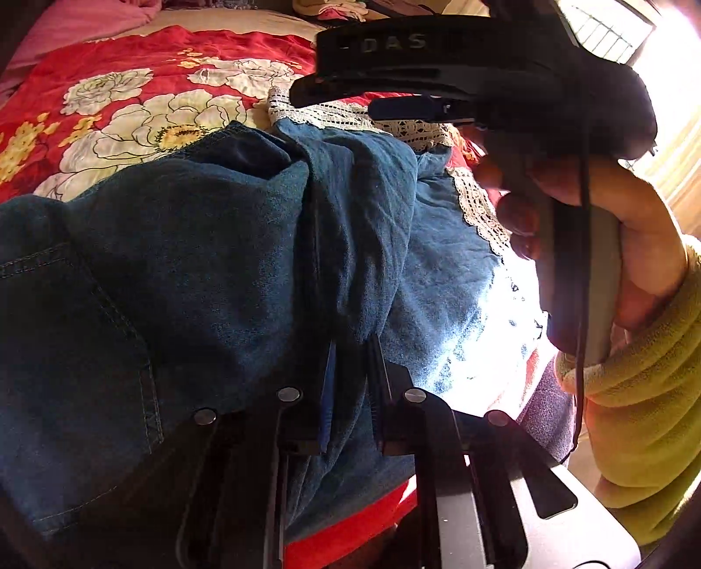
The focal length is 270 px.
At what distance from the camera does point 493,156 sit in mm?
95

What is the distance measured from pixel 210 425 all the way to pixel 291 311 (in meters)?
0.058

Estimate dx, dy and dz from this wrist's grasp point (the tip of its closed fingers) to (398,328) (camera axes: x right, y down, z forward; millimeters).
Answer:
(25, -10, 4)

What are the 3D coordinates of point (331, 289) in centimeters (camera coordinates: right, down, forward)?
(-0.8, 0.4, 11.9)

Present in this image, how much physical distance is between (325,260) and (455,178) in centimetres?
19.4

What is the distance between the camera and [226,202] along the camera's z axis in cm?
8.8

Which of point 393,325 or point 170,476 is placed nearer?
point 170,476

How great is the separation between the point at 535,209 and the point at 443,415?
8.8cm

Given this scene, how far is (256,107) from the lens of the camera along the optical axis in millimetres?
203

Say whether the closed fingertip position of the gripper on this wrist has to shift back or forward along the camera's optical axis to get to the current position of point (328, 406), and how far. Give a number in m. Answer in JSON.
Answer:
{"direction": "back", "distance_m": 0.047}

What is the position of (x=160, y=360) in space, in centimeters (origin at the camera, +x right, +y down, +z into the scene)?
(-6.7, 2.8, 7.5)

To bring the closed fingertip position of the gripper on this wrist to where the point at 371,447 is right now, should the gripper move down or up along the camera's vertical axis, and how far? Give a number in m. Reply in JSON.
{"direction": "down", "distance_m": 0.041}

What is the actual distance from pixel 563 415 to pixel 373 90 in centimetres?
30.7

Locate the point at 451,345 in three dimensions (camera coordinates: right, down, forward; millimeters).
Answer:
(61, 40, 152)

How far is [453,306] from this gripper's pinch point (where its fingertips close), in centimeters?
7.6

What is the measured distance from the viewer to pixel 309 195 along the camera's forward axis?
122 mm

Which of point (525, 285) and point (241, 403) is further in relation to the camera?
point (525, 285)

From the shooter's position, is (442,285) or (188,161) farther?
(442,285)

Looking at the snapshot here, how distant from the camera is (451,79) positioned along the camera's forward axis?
0.216 feet

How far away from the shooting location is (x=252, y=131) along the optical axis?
4.75 inches

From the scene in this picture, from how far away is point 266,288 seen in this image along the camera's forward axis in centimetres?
10.1

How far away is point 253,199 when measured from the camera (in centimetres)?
9.4

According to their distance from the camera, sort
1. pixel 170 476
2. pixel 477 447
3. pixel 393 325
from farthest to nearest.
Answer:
pixel 393 325
pixel 477 447
pixel 170 476

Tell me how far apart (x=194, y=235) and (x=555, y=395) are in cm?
30.9

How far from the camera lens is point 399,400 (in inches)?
3.21

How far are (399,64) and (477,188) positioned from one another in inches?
9.20

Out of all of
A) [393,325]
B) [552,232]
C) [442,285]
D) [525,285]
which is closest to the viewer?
[552,232]
